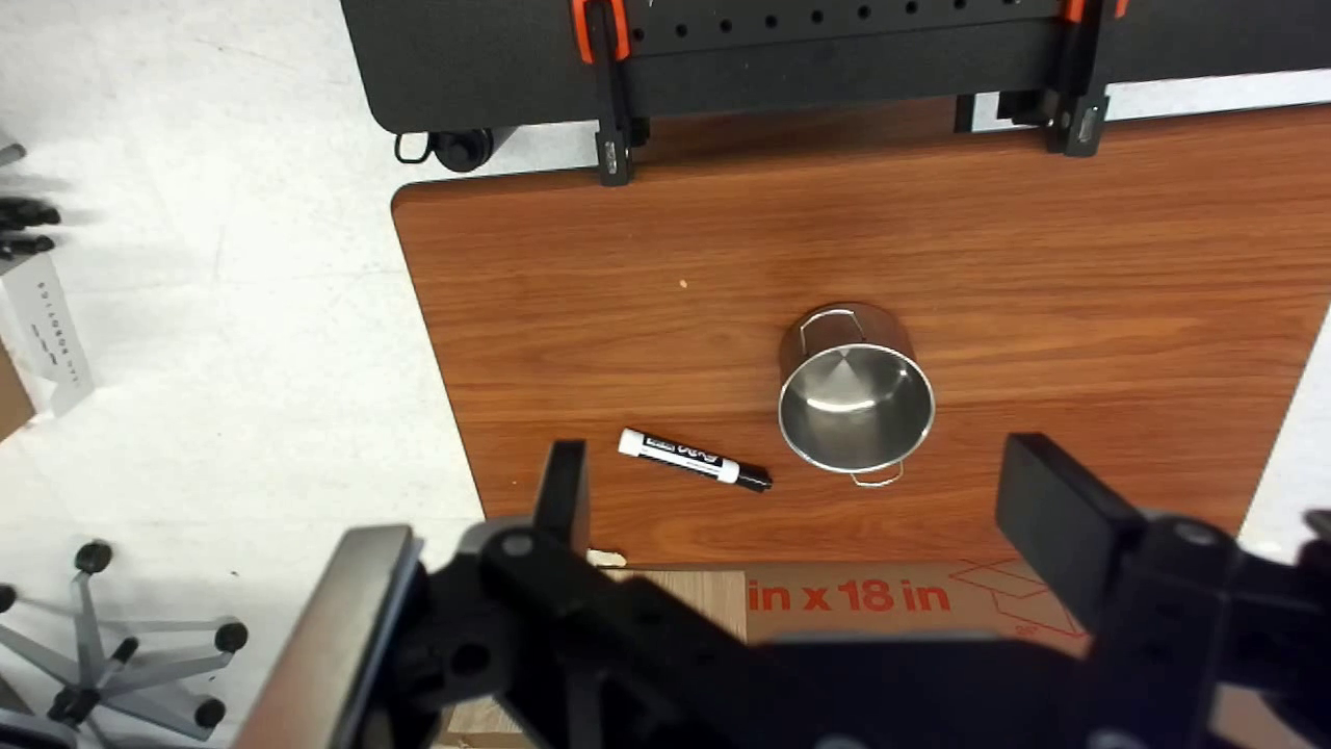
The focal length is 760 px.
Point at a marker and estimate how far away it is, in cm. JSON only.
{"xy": [640, 445], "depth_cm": 58.1}
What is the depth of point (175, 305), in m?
1.527
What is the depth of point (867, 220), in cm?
48.2
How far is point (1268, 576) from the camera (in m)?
0.113
